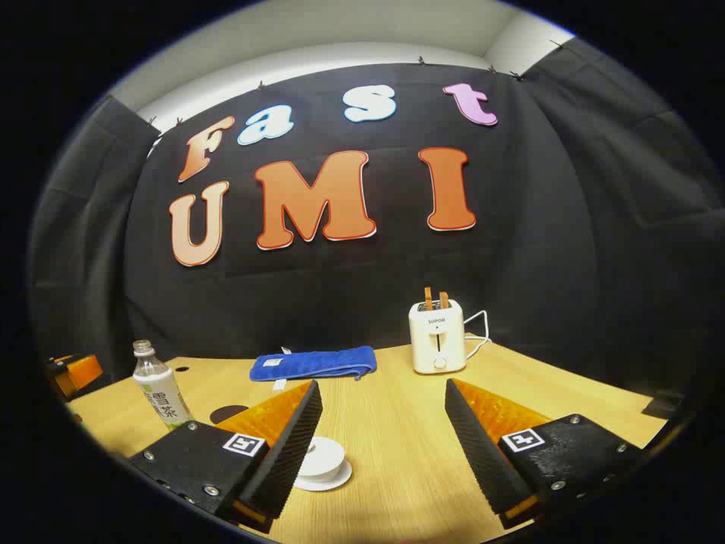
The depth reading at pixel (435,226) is 74.8 cm.
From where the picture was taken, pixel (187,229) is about 71.5 cm away.
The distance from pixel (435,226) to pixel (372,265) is 25.1 cm.
